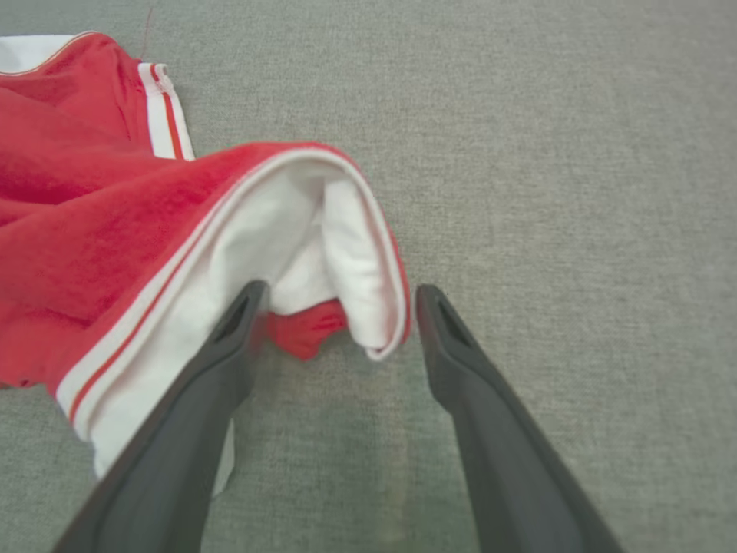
Seen from the camera, point (x=137, y=243) lies at a depth of 11.7 cm.
The range from the camera to point (x=475, y=138) is 16.8 cm.
From the camera's viewpoint, the farther of point (x=669, y=129) and point (x=692, y=405) is point (x=669, y=129).
The distance separating point (x=675, y=124) and point (x=669, y=129) is roughly 0.6 cm.
From point (x=421, y=153) to point (x=649, y=251) it is 9.6 cm.
Of point (x=675, y=124) and point (x=649, y=251), the more remote from the camera is point (x=675, y=124).
